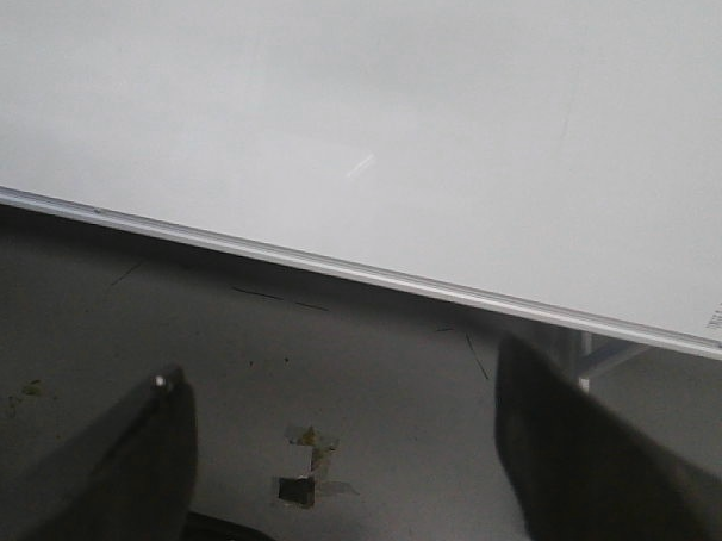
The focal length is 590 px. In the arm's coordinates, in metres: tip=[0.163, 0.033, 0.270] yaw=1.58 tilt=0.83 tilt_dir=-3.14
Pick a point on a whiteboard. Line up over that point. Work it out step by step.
Whiteboard: at (496, 141)
Going straight down, the gripper lands at: (349, 524)
Error right in the image ≈ 0.106 m
Error up in the image ≈ 0.217 m
Image right, in the arm's axes = (cos(yaw), sin(yaw)) = (cos(1.58), sin(1.58)) = (-0.009, 1.000)
Image up, in the arm's axes = (-sin(yaw), cos(yaw)) = (-1.000, -0.009)
Move = error right * image right + error up * image up = 0.106 * (-0.009, 1.000) + 0.217 * (-1.000, -0.009) = (-0.218, 0.104) m
Goal = tip + move = (0.163, 0.033) + (-0.218, 0.104) = (-0.055, 0.137) m
Distance to move = sqrt((-0.218)^2 + 0.104^2) = 0.242 m
Already lined up (within 0.02 m)? 0.242 >= 0.02, so no
